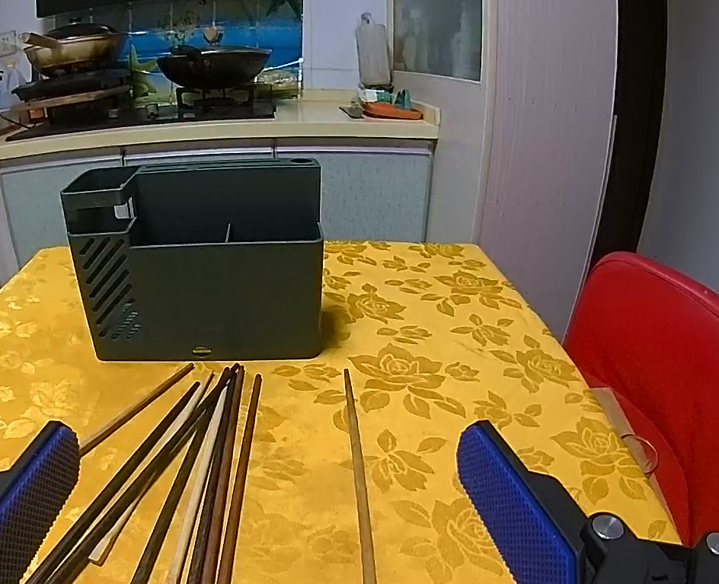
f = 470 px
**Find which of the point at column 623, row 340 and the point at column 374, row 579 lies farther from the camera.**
point at column 623, row 340

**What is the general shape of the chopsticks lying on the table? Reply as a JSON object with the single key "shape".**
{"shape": "long, thin and straight"}

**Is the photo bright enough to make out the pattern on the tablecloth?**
Yes, the lighting is bright enough for the floral pattern to show clearly.

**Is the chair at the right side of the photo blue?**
No, it's red.

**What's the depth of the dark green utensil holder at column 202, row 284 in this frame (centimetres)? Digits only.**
36.3

